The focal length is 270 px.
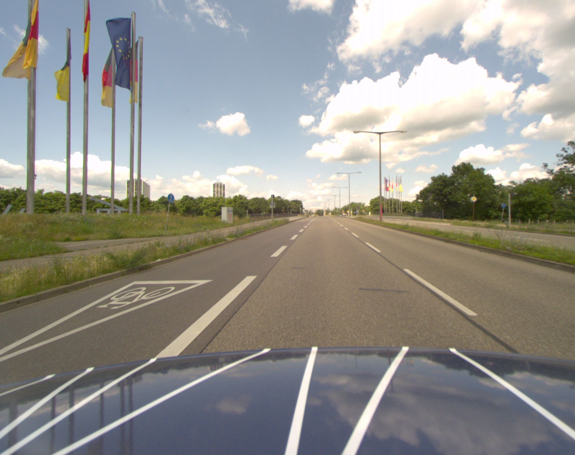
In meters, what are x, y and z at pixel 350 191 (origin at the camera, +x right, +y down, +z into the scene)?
(14.77, -8.43, 60.45)

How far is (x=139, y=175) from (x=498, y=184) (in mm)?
50900

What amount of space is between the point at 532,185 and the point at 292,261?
132 ft

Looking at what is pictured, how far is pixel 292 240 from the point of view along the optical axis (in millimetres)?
16234

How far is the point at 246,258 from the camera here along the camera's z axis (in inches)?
407

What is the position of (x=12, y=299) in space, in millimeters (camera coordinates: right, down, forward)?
(-5334, 1384, 5976)

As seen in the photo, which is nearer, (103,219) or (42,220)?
(42,220)

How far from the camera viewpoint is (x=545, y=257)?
21.4 ft

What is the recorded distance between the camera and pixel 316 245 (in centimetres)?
1277

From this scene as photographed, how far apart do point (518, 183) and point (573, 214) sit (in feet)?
23.5

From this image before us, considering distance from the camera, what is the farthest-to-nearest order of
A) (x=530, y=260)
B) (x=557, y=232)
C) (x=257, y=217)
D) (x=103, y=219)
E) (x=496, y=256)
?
1. (x=257, y=217)
2. (x=103, y=219)
3. (x=557, y=232)
4. (x=496, y=256)
5. (x=530, y=260)

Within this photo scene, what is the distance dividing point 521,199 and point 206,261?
1643 inches

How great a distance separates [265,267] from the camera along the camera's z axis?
8.50 meters

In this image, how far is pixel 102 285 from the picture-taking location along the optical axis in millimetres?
7310

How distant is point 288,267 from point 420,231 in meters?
10.3

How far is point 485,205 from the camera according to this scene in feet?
125

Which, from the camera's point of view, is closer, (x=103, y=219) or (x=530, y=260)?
(x=530, y=260)

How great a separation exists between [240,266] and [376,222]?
21.3 metres

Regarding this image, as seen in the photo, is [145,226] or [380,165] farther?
[380,165]

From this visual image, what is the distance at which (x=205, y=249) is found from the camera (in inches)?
499

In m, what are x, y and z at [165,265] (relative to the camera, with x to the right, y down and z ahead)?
(-4.02, 1.25, 9.60)

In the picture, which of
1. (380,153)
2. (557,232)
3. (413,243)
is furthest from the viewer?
(380,153)

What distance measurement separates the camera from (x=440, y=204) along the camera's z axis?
47785mm
